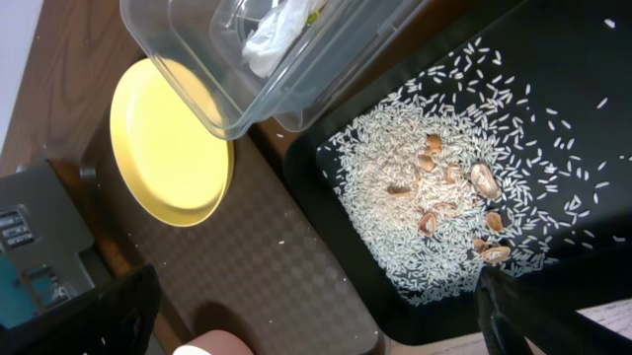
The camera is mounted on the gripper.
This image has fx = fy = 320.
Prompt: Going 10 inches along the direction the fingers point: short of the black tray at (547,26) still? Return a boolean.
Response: False

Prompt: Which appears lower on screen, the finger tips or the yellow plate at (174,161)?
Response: The finger tips.

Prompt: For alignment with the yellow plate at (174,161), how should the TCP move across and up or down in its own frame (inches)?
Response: Left: 6 inches, down: 3 inches.

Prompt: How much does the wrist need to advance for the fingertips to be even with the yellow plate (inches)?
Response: 11 inches.

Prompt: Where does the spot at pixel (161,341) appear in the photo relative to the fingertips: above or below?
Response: Below.

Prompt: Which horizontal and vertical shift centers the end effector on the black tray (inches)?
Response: Right: 6 inches, up: 3 inches.

